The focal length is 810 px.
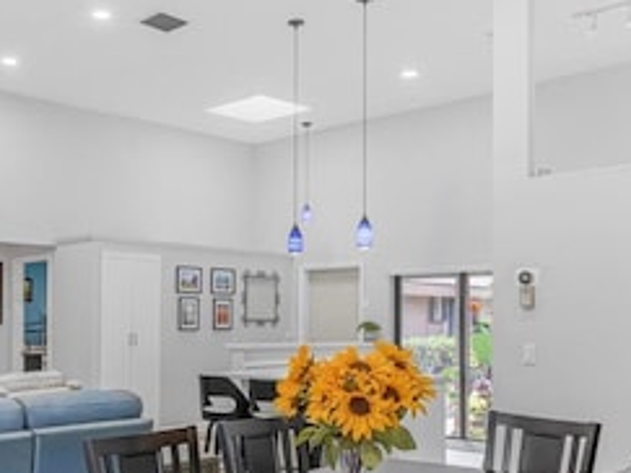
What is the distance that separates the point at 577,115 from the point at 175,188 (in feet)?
14.4

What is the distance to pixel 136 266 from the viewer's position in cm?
835

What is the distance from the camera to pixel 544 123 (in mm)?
7983

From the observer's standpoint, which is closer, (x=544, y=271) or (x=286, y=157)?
(x=544, y=271)

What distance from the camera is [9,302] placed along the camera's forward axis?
8383 millimetres

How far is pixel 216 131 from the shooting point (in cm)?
977

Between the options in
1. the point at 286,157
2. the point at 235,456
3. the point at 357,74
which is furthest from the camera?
the point at 286,157

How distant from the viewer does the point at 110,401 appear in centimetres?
335

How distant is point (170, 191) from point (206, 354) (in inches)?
78.1

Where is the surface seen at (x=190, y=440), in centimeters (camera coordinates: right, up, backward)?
(-43, -70, -266)

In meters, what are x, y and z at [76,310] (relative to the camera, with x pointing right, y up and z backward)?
(-2.48, -0.77, -8.04)

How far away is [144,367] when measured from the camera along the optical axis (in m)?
8.35

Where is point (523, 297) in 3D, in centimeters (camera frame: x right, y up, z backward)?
(120, -38, -499)

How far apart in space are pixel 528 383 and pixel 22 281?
18.7 feet

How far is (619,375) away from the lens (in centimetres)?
468

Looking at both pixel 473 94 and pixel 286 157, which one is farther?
pixel 286 157

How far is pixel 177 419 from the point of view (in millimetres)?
8562

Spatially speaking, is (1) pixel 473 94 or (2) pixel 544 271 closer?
(2) pixel 544 271

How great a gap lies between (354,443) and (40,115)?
6957mm

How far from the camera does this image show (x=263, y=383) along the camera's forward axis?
6.49 meters

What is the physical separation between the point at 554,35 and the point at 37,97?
16.0 ft

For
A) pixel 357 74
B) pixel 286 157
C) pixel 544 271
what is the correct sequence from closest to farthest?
pixel 544 271, pixel 357 74, pixel 286 157

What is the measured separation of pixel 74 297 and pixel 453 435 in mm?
4310
